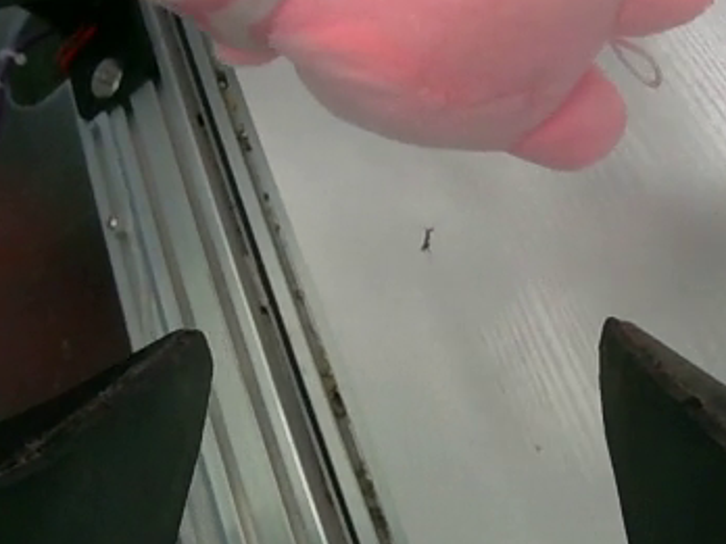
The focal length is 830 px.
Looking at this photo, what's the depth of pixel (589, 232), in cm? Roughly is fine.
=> 36 centimeters
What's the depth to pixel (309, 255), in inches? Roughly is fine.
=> 18 inches
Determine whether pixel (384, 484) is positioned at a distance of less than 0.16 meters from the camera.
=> No
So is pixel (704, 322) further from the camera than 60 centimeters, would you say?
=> No
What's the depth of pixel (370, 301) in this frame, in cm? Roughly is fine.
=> 42 centimeters
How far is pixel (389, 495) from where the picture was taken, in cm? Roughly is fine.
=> 39 centimeters
